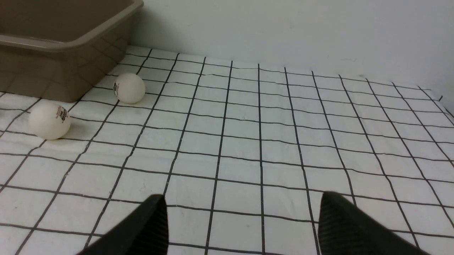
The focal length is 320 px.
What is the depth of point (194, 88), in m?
0.484
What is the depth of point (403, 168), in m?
0.383
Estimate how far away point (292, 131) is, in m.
0.417
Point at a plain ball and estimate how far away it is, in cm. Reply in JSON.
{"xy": [128, 85], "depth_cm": 40.8}
